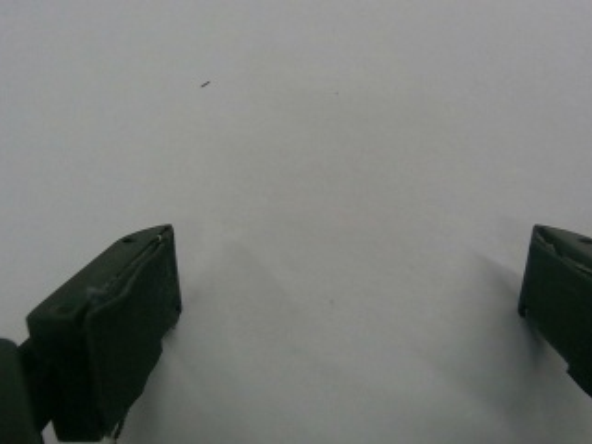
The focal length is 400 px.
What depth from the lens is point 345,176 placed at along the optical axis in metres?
0.12

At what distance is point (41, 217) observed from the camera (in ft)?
0.39

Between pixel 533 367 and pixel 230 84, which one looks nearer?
pixel 533 367

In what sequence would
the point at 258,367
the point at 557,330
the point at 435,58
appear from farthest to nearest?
1. the point at 435,58
2. the point at 258,367
3. the point at 557,330

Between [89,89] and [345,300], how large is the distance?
0.370 ft

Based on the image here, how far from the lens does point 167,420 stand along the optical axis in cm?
9.1

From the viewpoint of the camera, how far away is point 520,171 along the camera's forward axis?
118 mm

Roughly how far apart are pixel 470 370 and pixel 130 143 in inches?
4.59

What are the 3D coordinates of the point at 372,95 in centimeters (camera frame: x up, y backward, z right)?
(4.3, -13.4, 2.6)

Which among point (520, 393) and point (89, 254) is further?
point (89, 254)

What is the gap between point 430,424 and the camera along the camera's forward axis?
0.09 meters

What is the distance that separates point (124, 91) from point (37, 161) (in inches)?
1.40

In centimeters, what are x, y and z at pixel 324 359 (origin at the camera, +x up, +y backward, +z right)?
(-3.3, -9.6, 0.7)

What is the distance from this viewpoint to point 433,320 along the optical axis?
0.10 m

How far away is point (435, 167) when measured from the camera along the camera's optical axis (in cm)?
11.9

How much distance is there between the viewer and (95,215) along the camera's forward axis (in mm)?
117

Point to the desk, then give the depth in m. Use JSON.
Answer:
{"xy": [322, 139], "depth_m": 0.126}

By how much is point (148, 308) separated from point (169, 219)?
0.140 ft
